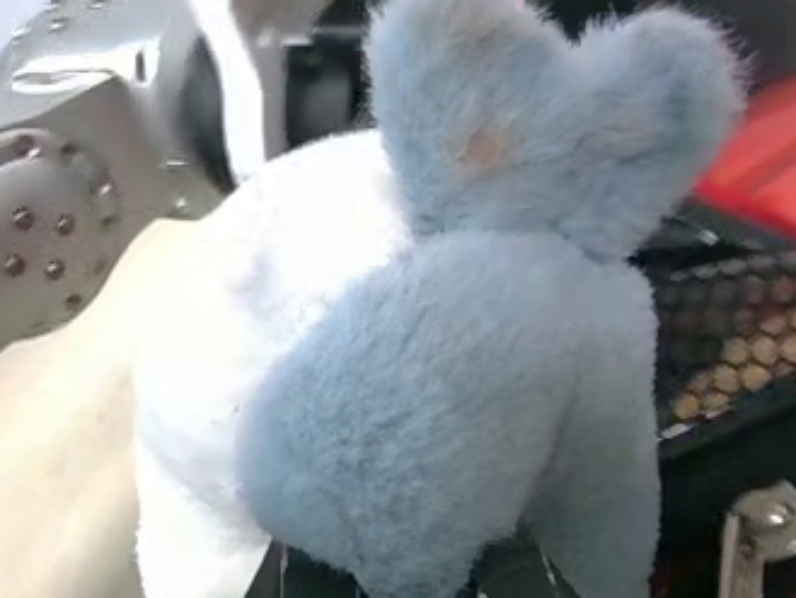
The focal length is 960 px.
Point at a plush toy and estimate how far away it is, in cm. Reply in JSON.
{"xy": [398, 354], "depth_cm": 7.7}
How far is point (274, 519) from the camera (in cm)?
8.1
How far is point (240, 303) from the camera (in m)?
0.094
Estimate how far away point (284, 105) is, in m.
0.207
